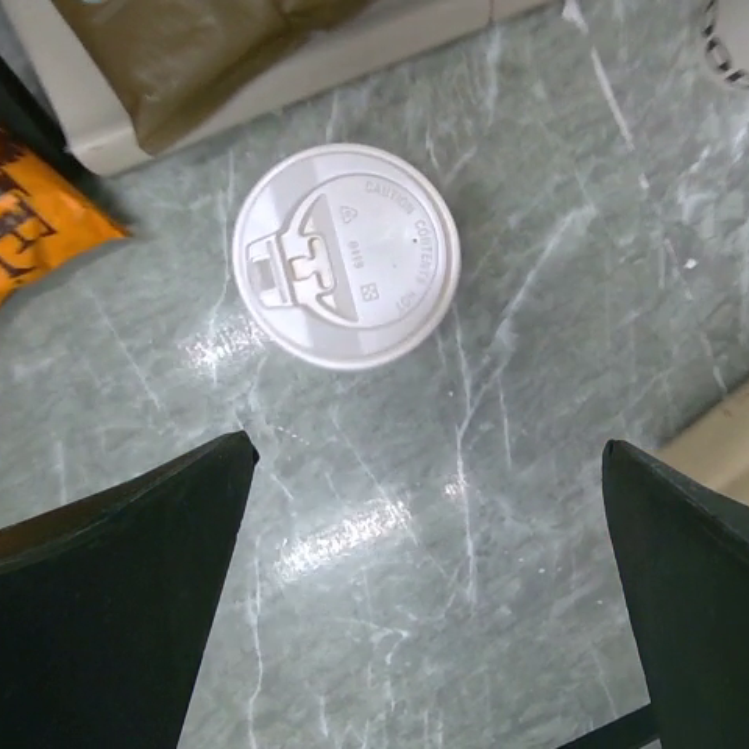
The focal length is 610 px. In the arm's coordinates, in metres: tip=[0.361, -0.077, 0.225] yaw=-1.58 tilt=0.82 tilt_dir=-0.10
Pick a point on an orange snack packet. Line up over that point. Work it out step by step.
Orange snack packet: pixel (22, 219)
Spot straight below the gripper: (408, 384)
Offset right in the image ≈ -0.186 m
Offset up in the image ≈ 0.083 m
Image right, in the arm's axes = (cos(yaw), sin(yaw)) = (cos(-1.58), sin(-1.58)) = (-0.009, -1.000)
Image up, in the arm's axes = (-sin(yaw), cos(yaw)) = (1.000, -0.009)
Move = offset right · image right + offset up · image up = -0.186 · (-0.009, -1.000) + 0.083 · (1.000, -0.009) = (0.085, 0.185) m
New position = tip + move = (0.361, -0.077) + (0.085, 0.185) = (0.446, 0.108) m
Length of the move = √(0.085² + 0.185²) = 0.204 m
Already lined up (within 0.02 m)? 0.204 ≥ 0.02, so no
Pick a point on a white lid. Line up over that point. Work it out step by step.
White lid: pixel (345, 241)
Spot straight below the gripper: (408, 384)
Offset right in the image ≈ -0.027 m
Offset up in the image ≈ 0.065 m
Image right, in the arm's axes = (cos(yaw), sin(yaw)) = (cos(-1.58), sin(-1.58)) = (-0.009, -1.000)
Image up, in the arm's axes = (-sin(yaw), cos(yaw)) = (1.000, -0.009)
Move = offset right · image right + offset up · image up = -0.027 · (-0.009, -1.000) + 0.065 · (1.000, -0.009) = (0.065, 0.026) m
New position = tip + move = (0.361, -0.077) + (0.065, 0.026) = (0.426, -0.051) m
Length of the move = √(0.065² + 0.026²) = 0.070 m
Already lined up (within 0.02 m)? 0.070 ≥ 0.02, so no
